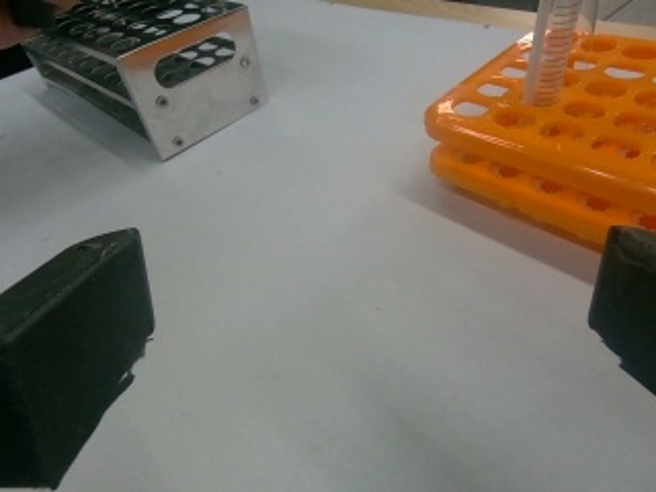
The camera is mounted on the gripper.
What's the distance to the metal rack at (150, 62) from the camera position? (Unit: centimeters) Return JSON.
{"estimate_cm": 28.3}
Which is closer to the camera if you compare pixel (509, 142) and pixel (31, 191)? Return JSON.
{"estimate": "pixel (509, 142)"}
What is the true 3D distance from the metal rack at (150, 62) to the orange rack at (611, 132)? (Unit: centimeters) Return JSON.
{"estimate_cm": 26.1}
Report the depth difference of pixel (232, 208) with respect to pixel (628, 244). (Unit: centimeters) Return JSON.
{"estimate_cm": 19.4}
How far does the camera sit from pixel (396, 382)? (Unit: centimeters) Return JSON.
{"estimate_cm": 17.4}
